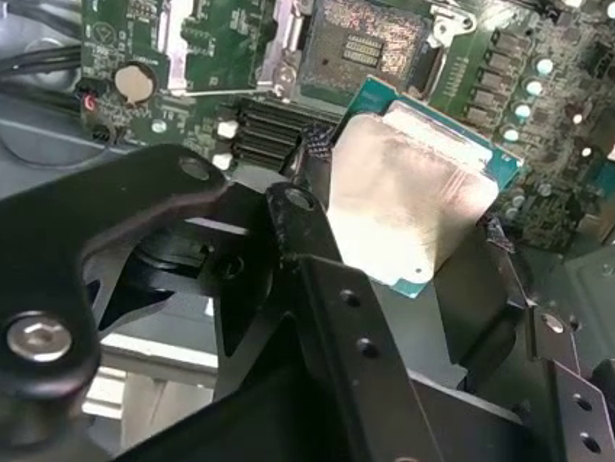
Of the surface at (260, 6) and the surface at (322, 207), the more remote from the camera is the surface at (260, 6).
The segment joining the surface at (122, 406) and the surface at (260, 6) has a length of 12 in.
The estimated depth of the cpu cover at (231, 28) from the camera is 12 in.
